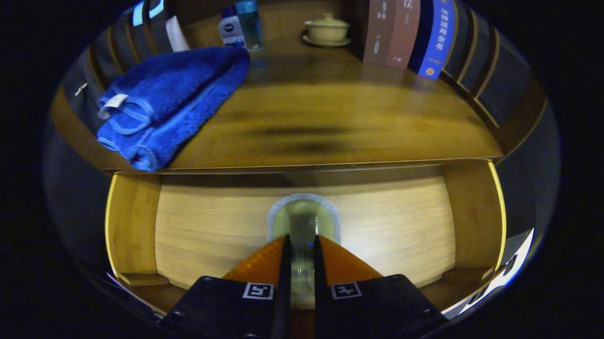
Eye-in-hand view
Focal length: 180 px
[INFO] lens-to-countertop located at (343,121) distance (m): 0.136
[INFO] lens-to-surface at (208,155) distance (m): 0.126
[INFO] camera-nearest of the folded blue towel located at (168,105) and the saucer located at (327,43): folded blue towel
